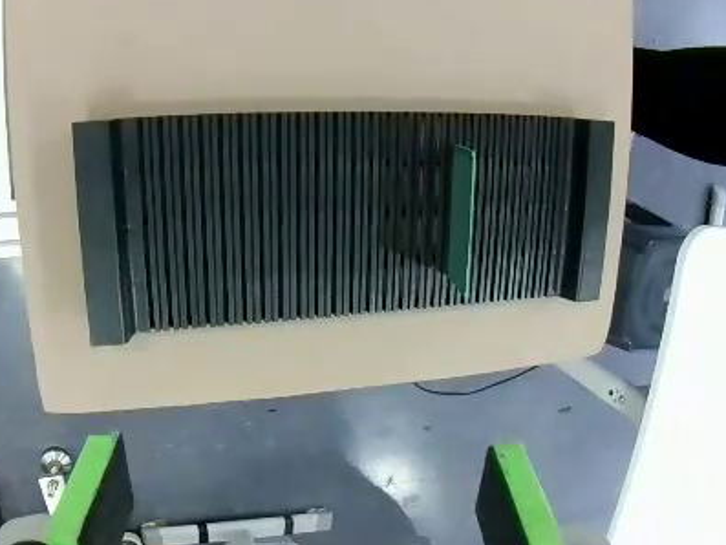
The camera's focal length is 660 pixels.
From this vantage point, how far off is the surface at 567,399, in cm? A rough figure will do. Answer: Approximately 197 cm.
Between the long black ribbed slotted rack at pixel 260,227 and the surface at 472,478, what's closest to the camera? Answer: The long black ribbed slotted rack at pixel 260,227.
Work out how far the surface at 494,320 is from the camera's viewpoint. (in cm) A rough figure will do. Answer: Approximately 65 cm.
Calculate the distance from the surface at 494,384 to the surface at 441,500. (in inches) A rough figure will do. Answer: Approximately 16 in.
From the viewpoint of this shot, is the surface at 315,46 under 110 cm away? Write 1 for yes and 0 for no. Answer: 1
